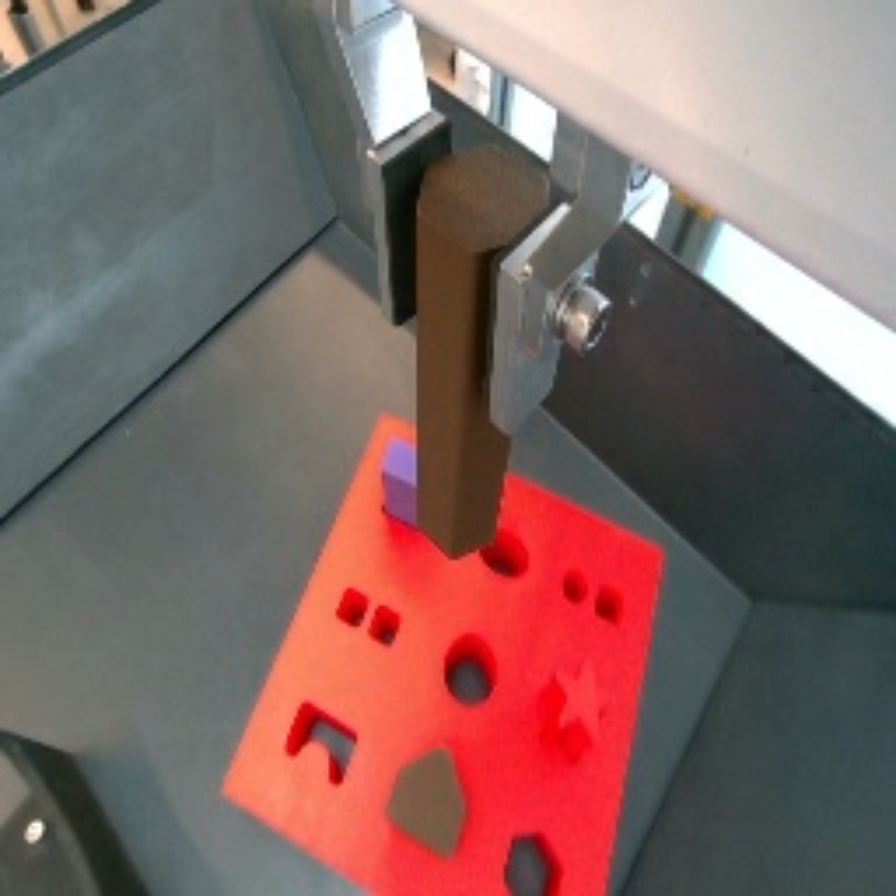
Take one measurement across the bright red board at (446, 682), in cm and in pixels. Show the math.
Physical size ≈ 22.9 cm
Edge pixels: (294, 617), (625, 760)
Apparent size = √((625 − 294)² + (760 − 617)²) = 361 px
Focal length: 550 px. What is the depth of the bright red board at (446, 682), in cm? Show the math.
Distance = focal length × physical size / apparent size = 550 × 22.9 / 361 = 34.9 cm
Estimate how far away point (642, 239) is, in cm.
39.0
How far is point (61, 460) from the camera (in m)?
0.470
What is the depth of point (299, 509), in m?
0.465
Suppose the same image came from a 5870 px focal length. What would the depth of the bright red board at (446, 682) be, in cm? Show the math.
Distance = focal length × physical size / apparent size = 5870 × 22.9 / 361 = 372.4 cm
